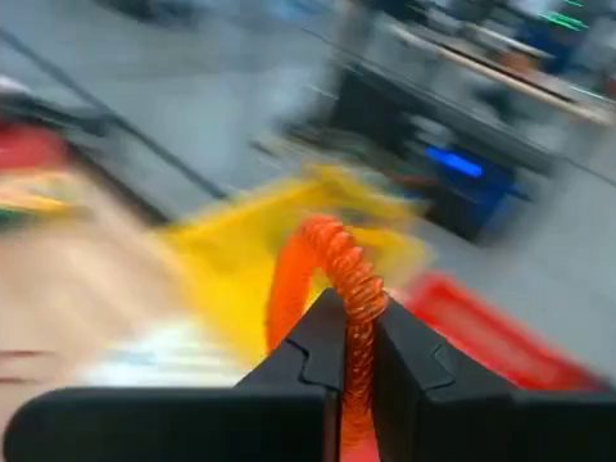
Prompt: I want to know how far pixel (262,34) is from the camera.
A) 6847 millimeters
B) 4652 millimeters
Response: B)

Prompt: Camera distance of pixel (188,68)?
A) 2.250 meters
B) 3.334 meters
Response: B)

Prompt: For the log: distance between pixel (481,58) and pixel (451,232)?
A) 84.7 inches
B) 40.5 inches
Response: B)

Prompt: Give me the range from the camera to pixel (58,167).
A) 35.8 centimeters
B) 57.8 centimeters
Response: B)

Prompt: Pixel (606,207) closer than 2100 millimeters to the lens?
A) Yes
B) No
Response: B)

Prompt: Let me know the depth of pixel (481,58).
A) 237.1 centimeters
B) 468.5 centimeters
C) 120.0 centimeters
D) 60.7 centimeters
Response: A)

